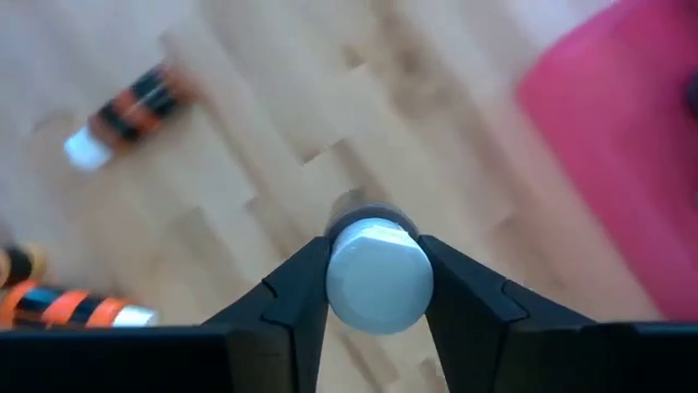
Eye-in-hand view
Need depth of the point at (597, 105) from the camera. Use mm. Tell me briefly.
Approximately 296mm.
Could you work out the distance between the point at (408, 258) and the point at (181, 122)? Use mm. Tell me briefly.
259mm or so.
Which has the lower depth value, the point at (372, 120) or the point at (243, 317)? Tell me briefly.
The point at (243, 317) is nearer.
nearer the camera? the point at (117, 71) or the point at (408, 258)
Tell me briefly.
That would be the point at (408, 258).
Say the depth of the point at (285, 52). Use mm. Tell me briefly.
About 292mm.
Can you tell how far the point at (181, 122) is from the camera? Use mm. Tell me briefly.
Maybe 286mm.
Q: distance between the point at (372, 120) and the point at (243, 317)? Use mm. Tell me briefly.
About 247mm, straight-line.
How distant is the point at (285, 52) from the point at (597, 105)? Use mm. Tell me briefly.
Around 266mm.
